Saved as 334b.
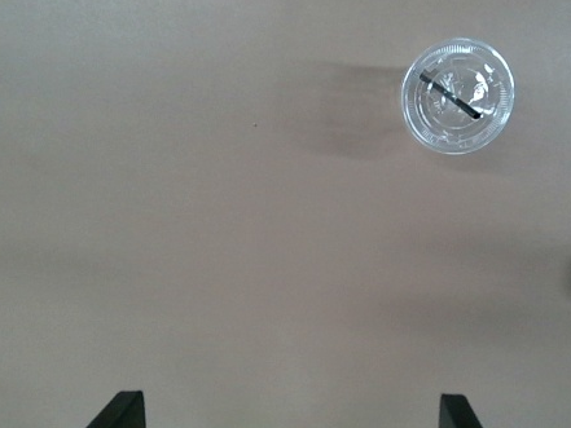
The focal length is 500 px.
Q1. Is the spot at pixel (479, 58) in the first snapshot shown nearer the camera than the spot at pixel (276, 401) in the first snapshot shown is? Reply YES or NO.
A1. YES

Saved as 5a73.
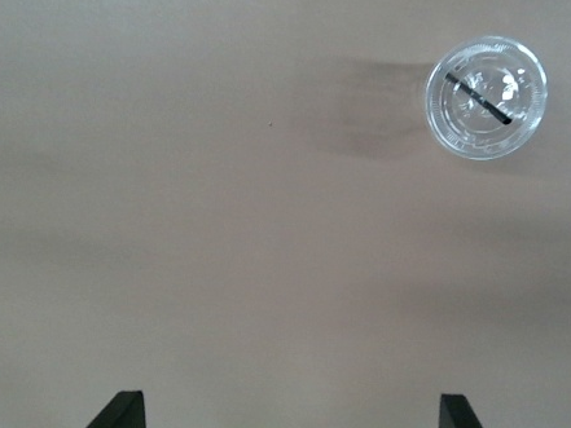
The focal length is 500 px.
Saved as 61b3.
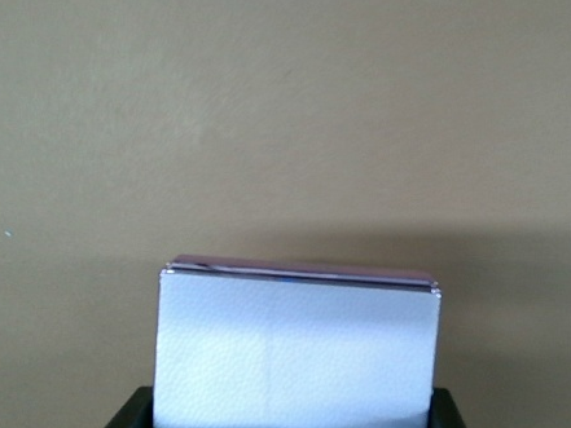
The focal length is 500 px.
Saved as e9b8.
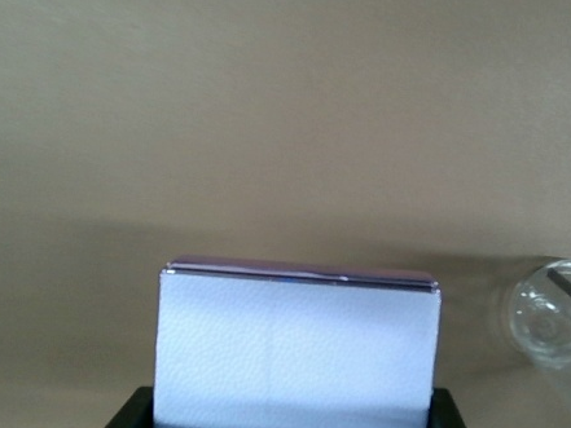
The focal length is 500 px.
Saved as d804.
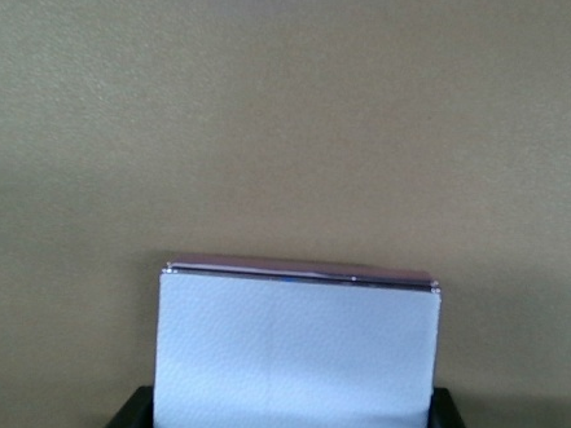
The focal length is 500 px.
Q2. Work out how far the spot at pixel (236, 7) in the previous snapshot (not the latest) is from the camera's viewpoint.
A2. About 249 millimeters

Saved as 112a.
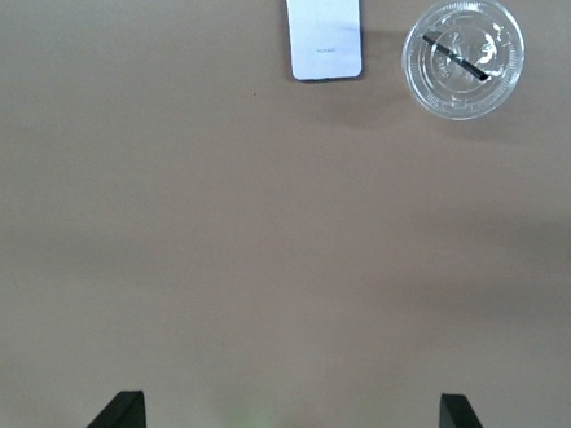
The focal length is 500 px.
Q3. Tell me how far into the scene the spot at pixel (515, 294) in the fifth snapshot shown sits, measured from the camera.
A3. About 157 millimeters

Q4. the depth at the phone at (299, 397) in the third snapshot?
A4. About 133 millimeters

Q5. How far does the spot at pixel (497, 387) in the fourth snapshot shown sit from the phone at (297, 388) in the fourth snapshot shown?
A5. About 200 millimeters

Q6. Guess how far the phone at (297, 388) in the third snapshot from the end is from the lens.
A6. About 134 millimeters

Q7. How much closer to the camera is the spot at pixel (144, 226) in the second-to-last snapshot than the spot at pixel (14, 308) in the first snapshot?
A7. 511 millimeters

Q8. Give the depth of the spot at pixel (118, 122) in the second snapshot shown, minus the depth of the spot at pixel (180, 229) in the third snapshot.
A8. 368 millimeters

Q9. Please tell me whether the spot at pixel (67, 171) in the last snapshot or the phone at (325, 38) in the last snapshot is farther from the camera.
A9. The spot at pixel (67, 171) in the last snapshot

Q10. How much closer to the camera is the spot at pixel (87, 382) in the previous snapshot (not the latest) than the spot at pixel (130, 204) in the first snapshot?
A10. 462 millimeters

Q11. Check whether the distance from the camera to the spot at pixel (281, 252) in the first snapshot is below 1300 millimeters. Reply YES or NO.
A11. YES

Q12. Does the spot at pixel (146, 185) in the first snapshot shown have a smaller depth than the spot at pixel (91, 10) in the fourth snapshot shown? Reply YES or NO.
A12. NO

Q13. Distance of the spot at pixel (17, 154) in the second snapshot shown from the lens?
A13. About 601 millimeters

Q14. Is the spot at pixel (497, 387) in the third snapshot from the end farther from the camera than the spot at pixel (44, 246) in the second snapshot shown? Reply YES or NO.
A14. NO

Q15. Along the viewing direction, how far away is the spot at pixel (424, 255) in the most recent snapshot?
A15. About 601 millimeters

